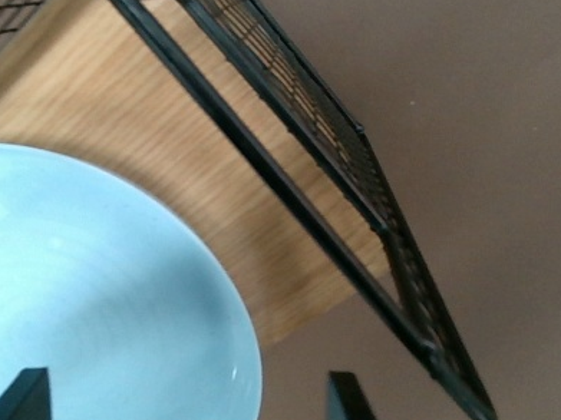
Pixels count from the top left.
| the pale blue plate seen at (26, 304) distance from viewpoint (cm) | 22 |
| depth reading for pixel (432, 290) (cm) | 18 |
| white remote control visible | false |
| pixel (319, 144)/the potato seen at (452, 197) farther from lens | not in the image |
